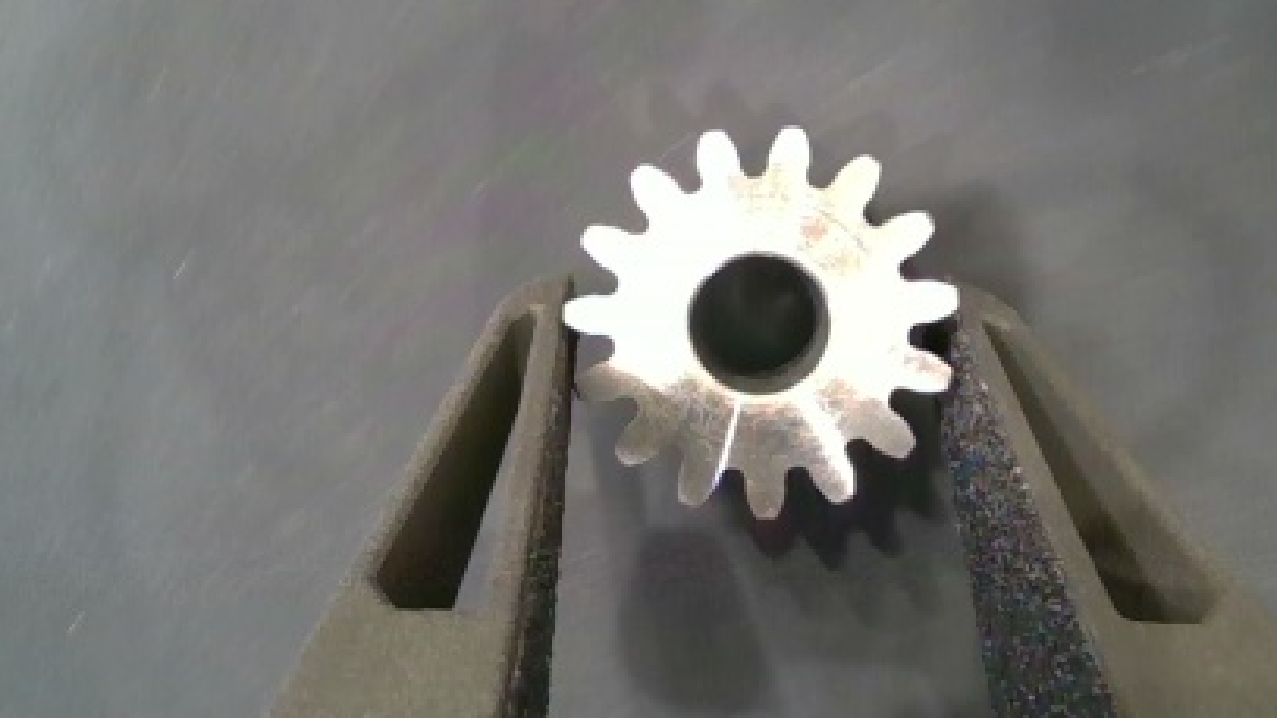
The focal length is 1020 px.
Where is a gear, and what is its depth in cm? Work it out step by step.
Pixel: (795, 264)
Edges: (717, 133), (797, 466)
Size in the image = √((797 − 717)² + (466 − 133)²) = 342 px
Actual size ≈ 3.8 cm
Distance = focal length × actual size / size in the image = 1020 × 3.8 / 342 = 11.3 cm
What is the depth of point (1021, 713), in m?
0.090
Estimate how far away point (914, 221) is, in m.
0.114
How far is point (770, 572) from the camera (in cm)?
14.5
